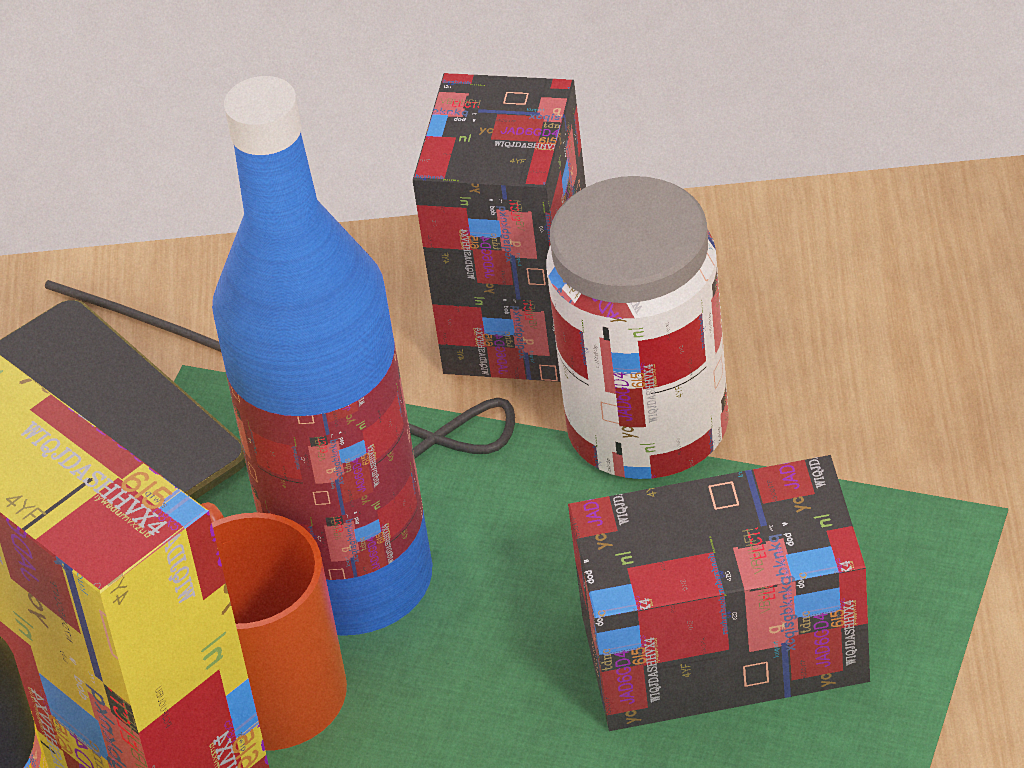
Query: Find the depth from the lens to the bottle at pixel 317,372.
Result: Approximately 156 cm
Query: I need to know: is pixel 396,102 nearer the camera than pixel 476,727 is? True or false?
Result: False
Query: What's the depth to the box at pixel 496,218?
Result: Approximately 171 cm
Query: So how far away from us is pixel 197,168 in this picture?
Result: Approximately 294 cm
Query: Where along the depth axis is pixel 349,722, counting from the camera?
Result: Approximately 165 cm
